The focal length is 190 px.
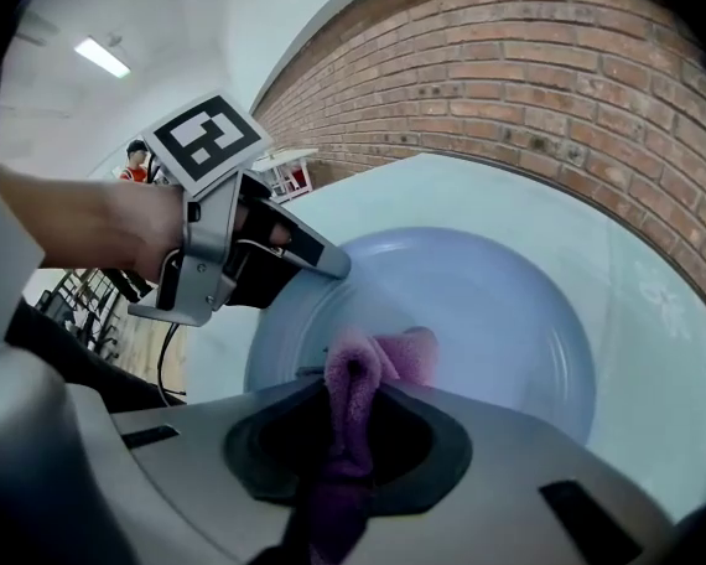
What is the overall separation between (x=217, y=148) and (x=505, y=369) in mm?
240

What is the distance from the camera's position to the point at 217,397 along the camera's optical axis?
138mm

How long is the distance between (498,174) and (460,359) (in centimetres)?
47.4

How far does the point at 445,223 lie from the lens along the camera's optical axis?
248 mm

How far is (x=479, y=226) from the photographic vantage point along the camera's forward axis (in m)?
0.23

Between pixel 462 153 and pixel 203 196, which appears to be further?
pixel 462 153

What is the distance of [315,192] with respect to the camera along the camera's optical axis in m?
0.42

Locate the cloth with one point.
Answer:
[374, 357]

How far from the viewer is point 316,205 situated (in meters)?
0.37

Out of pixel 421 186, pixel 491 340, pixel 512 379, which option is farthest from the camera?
pixel 421 186

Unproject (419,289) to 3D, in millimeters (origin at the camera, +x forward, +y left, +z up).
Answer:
(173, -63, -6)

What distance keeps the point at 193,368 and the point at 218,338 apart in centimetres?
4.6

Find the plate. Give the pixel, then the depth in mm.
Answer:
[510, 322], 127 mm

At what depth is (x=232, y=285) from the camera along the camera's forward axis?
0.394 ft

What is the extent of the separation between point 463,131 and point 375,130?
1.441ft

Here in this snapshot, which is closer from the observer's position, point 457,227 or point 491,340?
point 491,340

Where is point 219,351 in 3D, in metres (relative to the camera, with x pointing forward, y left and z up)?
(0.171, 0.144, -0.074)

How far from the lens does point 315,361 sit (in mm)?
147

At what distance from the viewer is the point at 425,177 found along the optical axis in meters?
0.38
